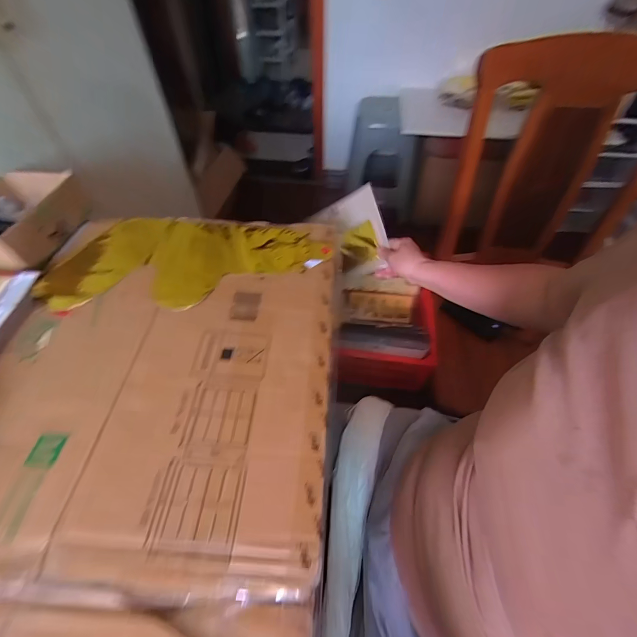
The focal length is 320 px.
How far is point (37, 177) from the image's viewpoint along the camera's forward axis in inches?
22.47

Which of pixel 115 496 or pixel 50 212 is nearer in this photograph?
pixel 115 496

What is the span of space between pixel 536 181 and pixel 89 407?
1017mm

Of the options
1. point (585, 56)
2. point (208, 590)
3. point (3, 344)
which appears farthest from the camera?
point (585, 56)

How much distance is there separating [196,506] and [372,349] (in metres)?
0.48

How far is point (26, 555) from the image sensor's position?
291 mm

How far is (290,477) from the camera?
336 mm

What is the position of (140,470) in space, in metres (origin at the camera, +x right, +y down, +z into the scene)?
(-0.184, 0.158, 0.335)

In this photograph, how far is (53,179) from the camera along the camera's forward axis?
0.57 meters

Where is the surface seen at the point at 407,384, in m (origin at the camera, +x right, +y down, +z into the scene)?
(0.222, 0.164, 0.803)

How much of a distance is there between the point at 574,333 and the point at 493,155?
63.89 inches

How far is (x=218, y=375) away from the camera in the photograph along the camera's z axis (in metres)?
0.40

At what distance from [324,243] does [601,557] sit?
0.48 metres

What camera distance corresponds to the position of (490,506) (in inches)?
8.85

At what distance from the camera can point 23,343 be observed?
43.4cm

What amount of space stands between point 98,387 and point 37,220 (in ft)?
1.11

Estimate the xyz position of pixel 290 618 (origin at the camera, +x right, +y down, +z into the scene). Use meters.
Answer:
(-0.024, 0.254, 0.273)

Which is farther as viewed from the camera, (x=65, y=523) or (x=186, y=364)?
(x=186, y=364)

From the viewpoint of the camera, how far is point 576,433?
0.650 ft

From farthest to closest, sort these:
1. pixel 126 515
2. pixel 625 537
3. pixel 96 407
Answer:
pixel 96 407
pixel 126 515
pixel 625 537

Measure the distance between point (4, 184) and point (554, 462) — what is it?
86.1cm

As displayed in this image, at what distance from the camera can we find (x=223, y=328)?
439 millimetres
